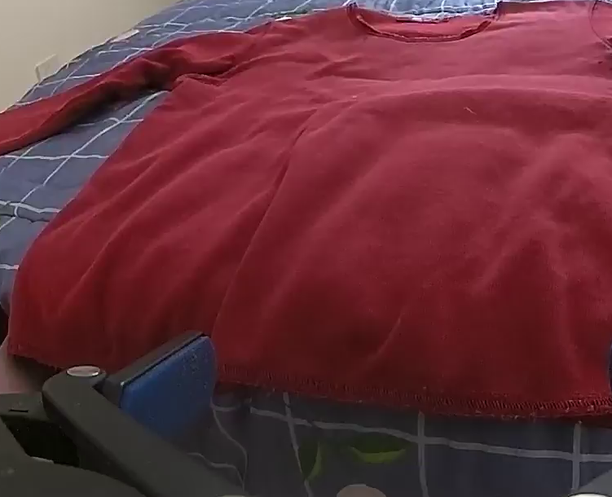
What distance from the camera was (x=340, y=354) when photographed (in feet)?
0.80

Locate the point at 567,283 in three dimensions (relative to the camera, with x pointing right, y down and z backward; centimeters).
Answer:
(10.4, 1.5, -22.9)

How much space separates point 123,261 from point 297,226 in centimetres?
8.7

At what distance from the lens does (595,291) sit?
0.733 ft

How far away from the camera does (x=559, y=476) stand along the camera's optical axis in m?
0.20

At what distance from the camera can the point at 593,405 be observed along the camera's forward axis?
199mm

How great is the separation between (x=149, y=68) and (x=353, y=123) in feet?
0.99

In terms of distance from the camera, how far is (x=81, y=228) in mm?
321

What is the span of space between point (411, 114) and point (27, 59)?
1.49 m

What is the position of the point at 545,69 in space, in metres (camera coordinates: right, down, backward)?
(0.184, -0.139, -0.433)

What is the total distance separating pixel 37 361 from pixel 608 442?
264 mm

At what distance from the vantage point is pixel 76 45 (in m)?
1.66

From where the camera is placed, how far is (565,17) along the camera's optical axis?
0.50 metres

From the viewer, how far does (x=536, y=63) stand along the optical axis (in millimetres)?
442

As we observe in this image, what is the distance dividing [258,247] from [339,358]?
6.6cm

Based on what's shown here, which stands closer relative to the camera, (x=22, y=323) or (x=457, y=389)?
(x=457, y=389)

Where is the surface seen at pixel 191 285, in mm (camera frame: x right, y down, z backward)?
(-52, 17, -273)

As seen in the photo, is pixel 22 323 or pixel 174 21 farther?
pixel 174 21

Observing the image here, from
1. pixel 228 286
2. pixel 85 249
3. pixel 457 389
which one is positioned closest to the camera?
pixel 457 389

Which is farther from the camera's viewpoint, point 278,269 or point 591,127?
point 591,127

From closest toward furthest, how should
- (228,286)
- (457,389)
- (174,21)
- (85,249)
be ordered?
(457,389) < (228,286) < (85,249) < (174,21)

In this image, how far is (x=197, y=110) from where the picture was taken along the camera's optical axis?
0.47 m

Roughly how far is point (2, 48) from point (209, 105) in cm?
126.7
